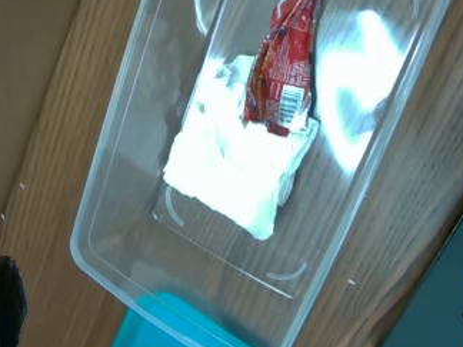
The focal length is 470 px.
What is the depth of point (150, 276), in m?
0.453
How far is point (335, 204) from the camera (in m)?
0.383
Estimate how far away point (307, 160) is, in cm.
38.8
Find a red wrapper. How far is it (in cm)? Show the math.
Pixel: (277, 103)
Edge pixels: (260, 47), (311, 54)
Size in pixels = √((311 - 260)² + (54 - 47)²) = 51 px
Physical size ≈ 4.0 cm
Distance = focal length × physical size / size in pixels = 470 × 4.0 / 51 = 36.9 cm
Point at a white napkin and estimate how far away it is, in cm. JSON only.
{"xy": [233, 163], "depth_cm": 38.9}
